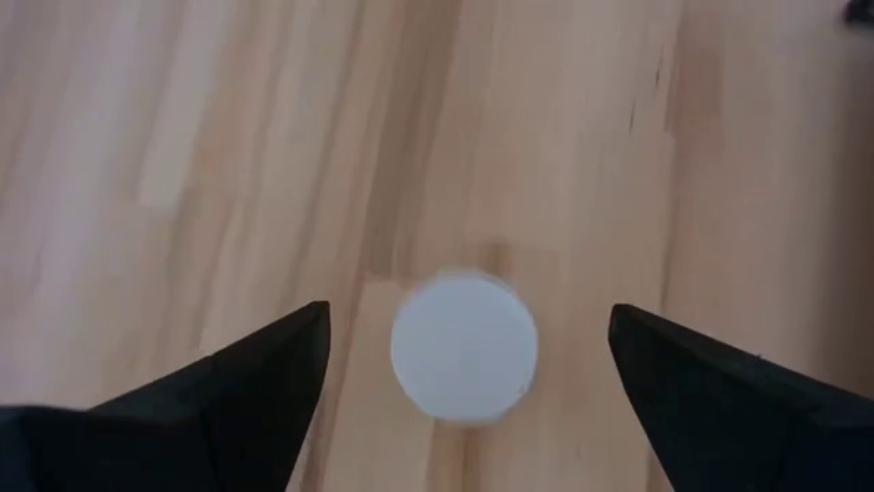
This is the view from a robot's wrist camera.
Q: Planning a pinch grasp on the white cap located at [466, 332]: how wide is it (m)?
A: I'd put it at 0.043 m.
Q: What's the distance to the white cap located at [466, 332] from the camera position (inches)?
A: Maybe 5.3 in.
